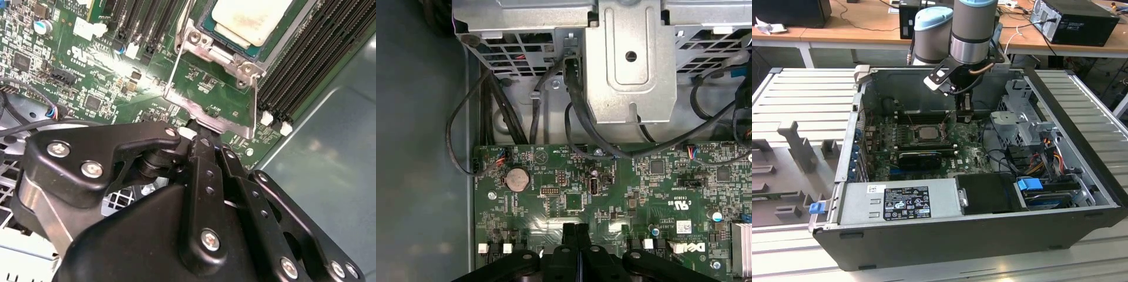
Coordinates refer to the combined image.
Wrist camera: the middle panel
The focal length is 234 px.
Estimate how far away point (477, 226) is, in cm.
20.6
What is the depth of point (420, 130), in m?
0.137
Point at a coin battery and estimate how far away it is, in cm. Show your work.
Location: (517, 177)
Edge pixels: (509, 170), (526, 188)
Span in pixels = sqrt((526 - 509)**2 + (188 - 170)**2) = 25 px
Actual span ~ 2.1 cm
Depth = focal length * actual span / span in pixels = 234 * 2.1 / 25 = 19.7 cm
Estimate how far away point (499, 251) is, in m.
0.190
